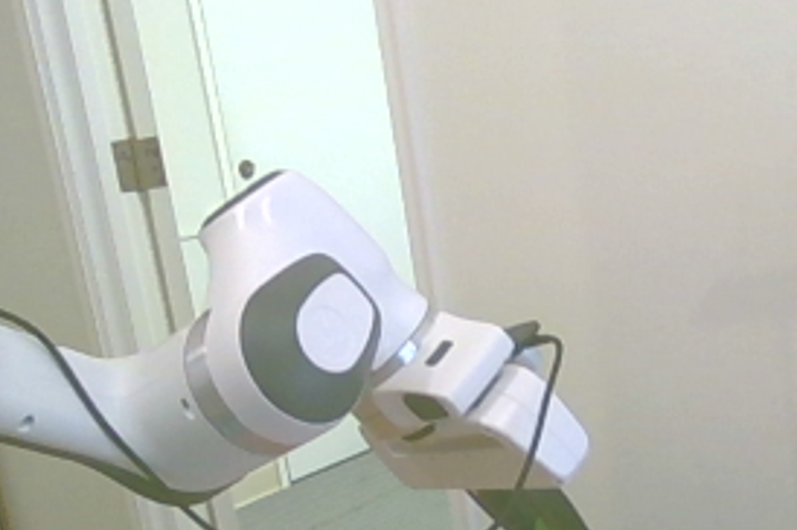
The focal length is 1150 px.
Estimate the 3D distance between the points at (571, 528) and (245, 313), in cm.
29.2
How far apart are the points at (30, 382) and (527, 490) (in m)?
0.32
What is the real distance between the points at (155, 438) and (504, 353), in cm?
21.3
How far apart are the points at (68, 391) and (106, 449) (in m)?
0.04
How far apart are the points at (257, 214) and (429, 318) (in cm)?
12.7
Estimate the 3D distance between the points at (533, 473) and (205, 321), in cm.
22.2
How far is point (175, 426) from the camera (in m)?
0.66
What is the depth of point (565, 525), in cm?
79.8
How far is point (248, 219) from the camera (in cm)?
67.0
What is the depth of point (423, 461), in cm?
81.4
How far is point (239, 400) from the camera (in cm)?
62.5
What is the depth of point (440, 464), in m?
0.80
